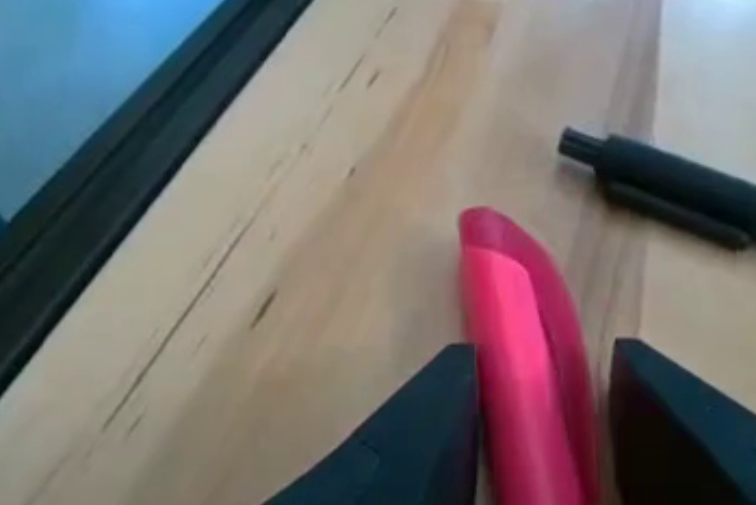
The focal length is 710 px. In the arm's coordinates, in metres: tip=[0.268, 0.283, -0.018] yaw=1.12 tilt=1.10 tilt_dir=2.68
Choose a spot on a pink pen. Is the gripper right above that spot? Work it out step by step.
Pink pen: at (529, 410)
Going straight down, the gripper lands at: (540, 373)
Error right in the image ≈ -0.003 m
Error up in the image ≈ -0.010 m
Image right, in the arm's axes = (cos(yaw), sin(yaw)) = (cos(1.12), sin(1.12)) = (0.436, 0.900)
Image up, in the arm's axes = (-sin(yaw), cos(yaw)) = (-0.900, 0.436)
Move = error right * image right + error up * image up = -0.003 * (0.436, 0.900) + (-0.010) * (-0.900, 0.436) = (0.008, -0.007) m
Target = tip + move = (0.268, 0.283) + (0.008, -0.007) = (0.276, 0.276) m
Distance to move = sqrt(0.008^2 + (-0.007)^2) = 0.011 m
Lined up (within 0.02 m)? 0.011 < 0.02, so yes
